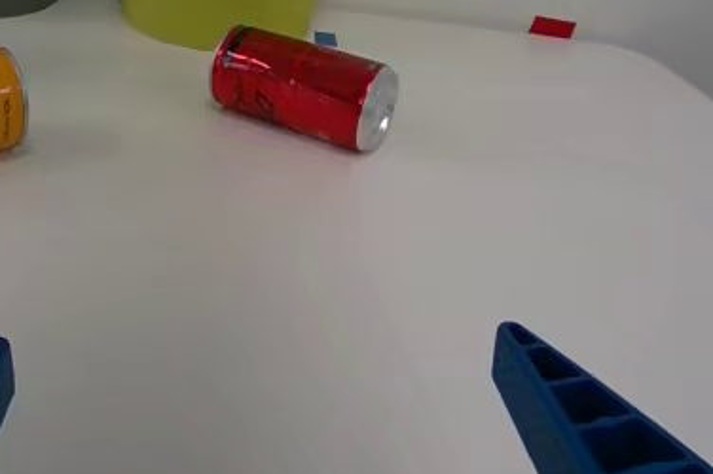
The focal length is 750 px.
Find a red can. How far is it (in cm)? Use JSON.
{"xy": [353, 103], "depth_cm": 41.7}
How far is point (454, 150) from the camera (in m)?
0.463
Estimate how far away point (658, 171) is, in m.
0.473
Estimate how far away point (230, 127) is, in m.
0.451
